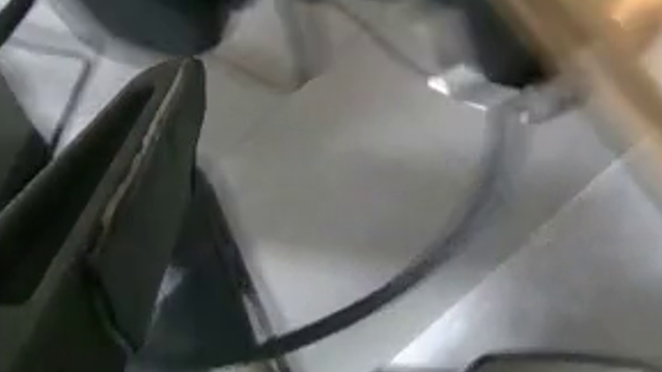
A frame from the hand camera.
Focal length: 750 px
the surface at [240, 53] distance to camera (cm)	72.8
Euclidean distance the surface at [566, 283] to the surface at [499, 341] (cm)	11.3
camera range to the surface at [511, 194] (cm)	92.9
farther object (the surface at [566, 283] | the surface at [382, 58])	surface at [566, 283]
